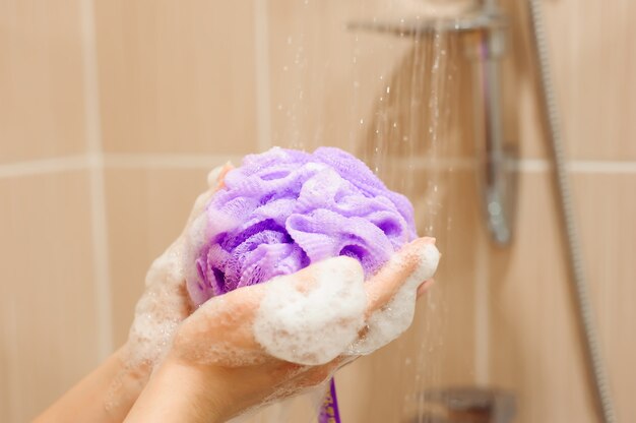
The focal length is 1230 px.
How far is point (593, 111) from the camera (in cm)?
82.0
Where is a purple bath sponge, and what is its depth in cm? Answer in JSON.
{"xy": [297, 219], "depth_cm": 64.1}
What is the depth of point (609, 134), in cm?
81.7
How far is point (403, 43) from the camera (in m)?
0.774
